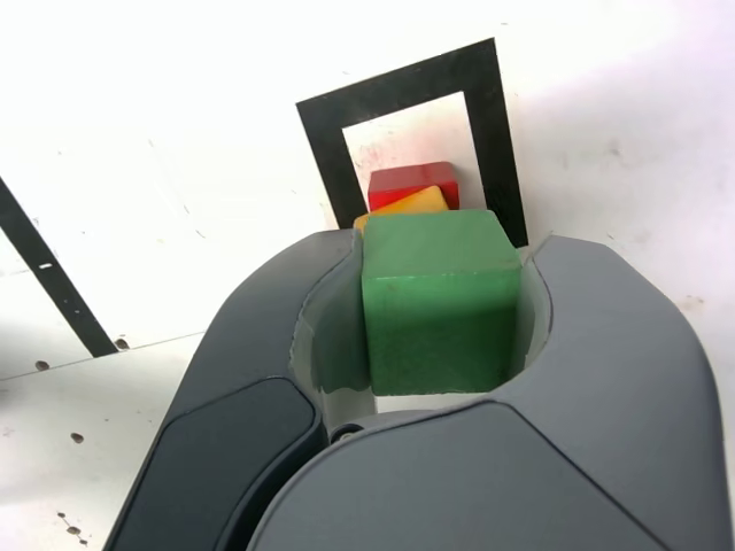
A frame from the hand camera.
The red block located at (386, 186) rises 1.5 in from the table.
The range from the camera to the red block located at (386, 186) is 8.0 in.
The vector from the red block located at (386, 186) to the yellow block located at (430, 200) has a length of 1.0 in.
